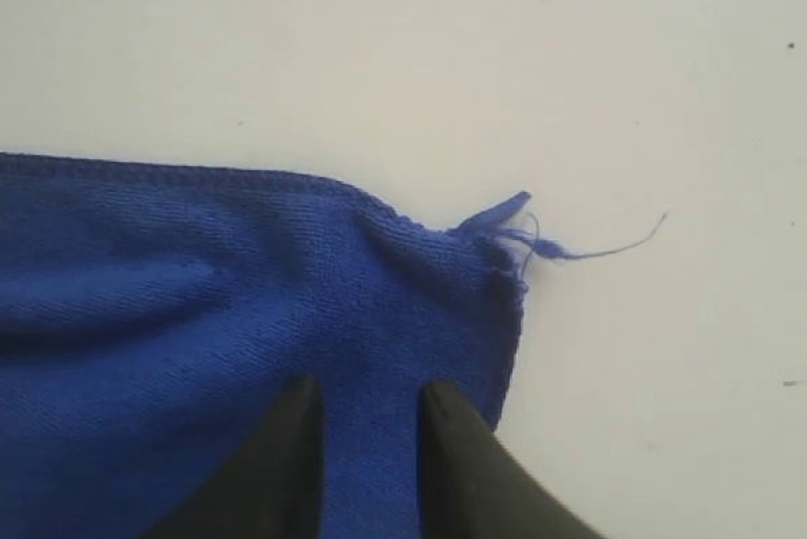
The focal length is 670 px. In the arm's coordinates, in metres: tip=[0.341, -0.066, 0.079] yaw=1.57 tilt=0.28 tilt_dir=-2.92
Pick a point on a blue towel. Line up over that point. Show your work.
Blue towel: at (126, 310)
Where the gripper would land: (376, 345)
Error right in the image ≈ -0.069 m
Error up in the image ≈ 0.008 m
Image right, in the arm's axes = (cos(yaw), sin(yaw)) = (cos(1.57), sin(1.57)) = (0.001, 1.000)
Image up, in the arm's axes = (-sin(yaw), cos(yaw)) = (-1.000, 0.001)
Move = error right × image right + error up × image up = -0.069 × (0.001, 1.000) + 0.008 × (-1.000, 0.001) = (-0.008, -0.069) m
Target = tip + move = (0.341, -0.066) + (-0.008, -0.069) = (0.333, -0.135) m
Distance to move = √((-0.008)² + (-0.069)²) = 0.069 m
Lined up before moving (within 0.02 m)? 0.069 ≥ 0.02, so no
